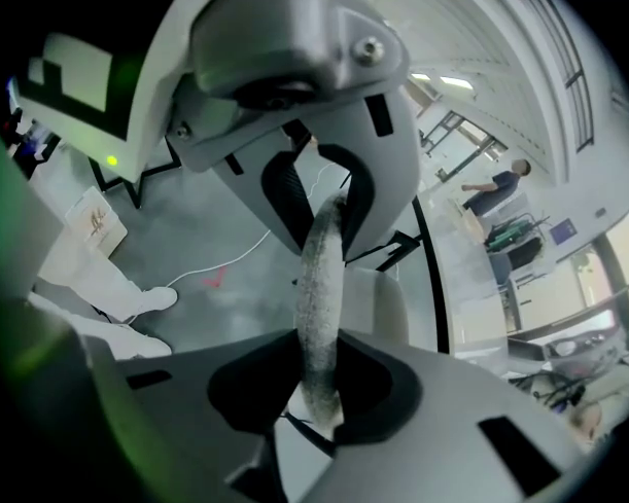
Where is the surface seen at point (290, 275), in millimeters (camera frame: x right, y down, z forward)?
(-141, 141, 911)

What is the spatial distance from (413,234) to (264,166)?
203.8 centimetres

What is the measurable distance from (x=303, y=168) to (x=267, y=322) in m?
1.368

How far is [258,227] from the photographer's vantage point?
0.974m

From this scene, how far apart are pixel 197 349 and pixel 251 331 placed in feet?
0.932

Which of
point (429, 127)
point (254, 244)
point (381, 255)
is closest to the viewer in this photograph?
point (254, 244)

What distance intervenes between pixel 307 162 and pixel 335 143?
1690mm

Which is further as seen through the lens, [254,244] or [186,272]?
[254,244]

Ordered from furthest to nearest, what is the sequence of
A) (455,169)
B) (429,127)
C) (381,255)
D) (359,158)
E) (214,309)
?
(429,127) → (455,169) → (381,255) → (214,309) → (359,158)

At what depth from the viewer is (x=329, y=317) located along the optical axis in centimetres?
6.7

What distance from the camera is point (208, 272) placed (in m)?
0.744

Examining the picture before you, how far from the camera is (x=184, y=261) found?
712 mm

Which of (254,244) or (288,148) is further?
(254,244)

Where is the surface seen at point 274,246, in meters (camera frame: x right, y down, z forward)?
(-0.251, -0.032, 0.954)

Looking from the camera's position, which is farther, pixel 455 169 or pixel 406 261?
pixel 455 169

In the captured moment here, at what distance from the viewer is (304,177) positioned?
1357 mm

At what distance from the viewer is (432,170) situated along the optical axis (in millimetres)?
3502

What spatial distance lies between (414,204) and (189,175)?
1.425m

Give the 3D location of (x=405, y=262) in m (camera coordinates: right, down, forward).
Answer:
(0.885, 0.111, 1.379)

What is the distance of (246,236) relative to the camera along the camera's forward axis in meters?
0.918

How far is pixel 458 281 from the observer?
0.851ft

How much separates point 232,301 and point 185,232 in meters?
0.503

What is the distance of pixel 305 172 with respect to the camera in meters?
1.395
